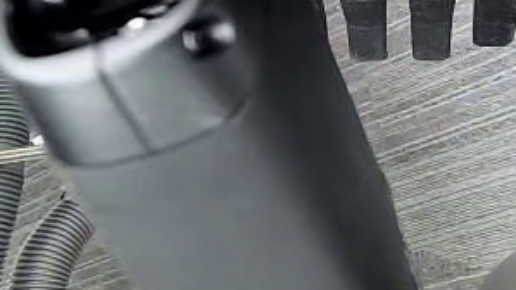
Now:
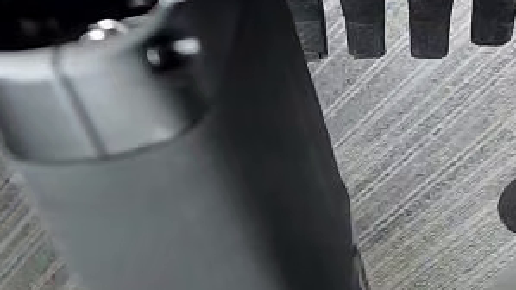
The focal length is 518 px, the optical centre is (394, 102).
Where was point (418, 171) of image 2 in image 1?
[465, 110]
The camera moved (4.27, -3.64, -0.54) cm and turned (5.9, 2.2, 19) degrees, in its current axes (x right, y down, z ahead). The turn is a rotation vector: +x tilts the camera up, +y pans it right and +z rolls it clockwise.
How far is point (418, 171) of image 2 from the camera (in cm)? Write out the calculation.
Same point in image 1: (465, 110)
Lens distortion: small
Corrected for the turn = (465, 110) rotated by (-5.9, -2.2, -19) degrees = (453, 142)
Disparity in x = 453 - 418 = 35 px
Pixels from centre = 453 - 394 = 59 px
Depth = (focal length * move right - pixels from centre * move ahead) / disparity = (518 * 4.27 - 59 * (-0.54)) / 35 = (2211.86 - (-31.86)) / 35 = 2243.72 / 35 = 64.1 cm
